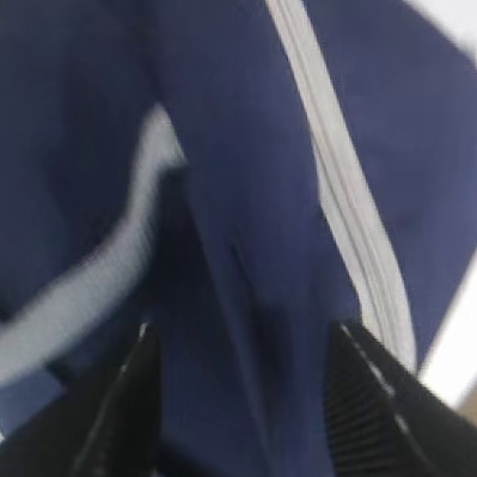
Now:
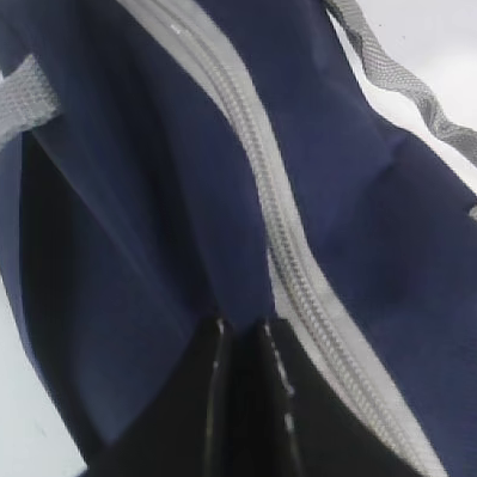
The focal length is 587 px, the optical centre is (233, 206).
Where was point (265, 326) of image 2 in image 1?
on the gripper
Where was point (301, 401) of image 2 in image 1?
on the gripper
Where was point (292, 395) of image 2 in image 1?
on the gripper
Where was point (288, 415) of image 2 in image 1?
on the gripper
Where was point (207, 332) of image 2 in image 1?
on the gripper
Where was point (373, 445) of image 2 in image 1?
on the gripper
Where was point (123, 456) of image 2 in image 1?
on the gripper
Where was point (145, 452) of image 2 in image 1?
on the gripper
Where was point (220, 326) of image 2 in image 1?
on the gripper
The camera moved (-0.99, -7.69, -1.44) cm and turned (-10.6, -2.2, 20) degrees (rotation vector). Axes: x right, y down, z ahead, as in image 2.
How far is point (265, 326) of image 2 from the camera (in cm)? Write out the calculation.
In image 1: it moves with the camera, so can't triangulate
Depth by eye ≈ 11.2 cm
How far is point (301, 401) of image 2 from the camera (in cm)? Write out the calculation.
In image 1: it moves with the camera, so can't triangulate
Depth by eye ≈ 8.5 cm
